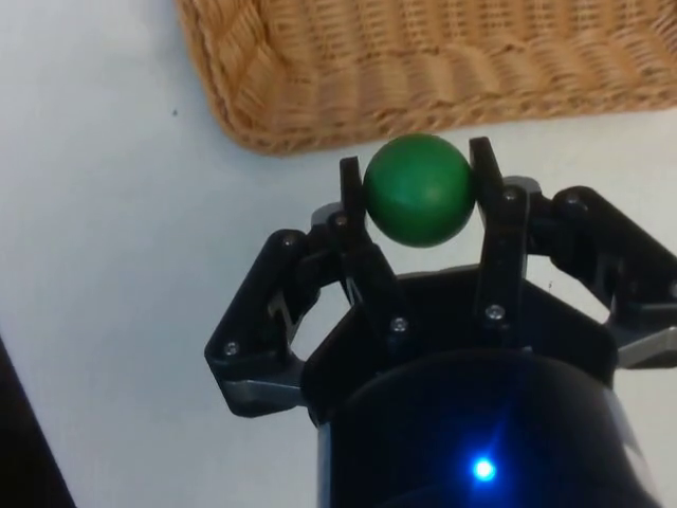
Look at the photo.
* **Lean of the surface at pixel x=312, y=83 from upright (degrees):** 35
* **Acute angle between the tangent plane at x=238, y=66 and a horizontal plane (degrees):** 72
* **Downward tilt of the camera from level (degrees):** 61
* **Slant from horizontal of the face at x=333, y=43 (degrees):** 3
